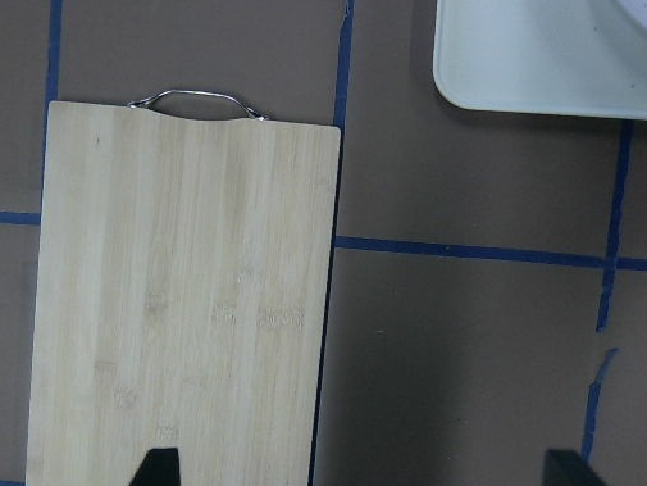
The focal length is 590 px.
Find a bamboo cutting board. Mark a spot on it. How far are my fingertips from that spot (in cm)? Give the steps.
Where the fingertips would meet: at (355, 469), depth ≈ 16.0 cm
Bamboo cutting board: at (185, 246), depth ≈ 49.9 cm
Forward = object depth - fingertip depth = 49.9 - 16.0 = 33.9 cm
Right of the fingertips ≈ -11.7 cm
Down from the fingertips ≈ -6.5 cm
Distance = √(forward² + right² + down²) = √(33.9² + (-11.7)² + (-6.5)²) = 36.4 cm
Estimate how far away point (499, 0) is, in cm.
48.6
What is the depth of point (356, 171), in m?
0.500
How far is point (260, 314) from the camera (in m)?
0.503
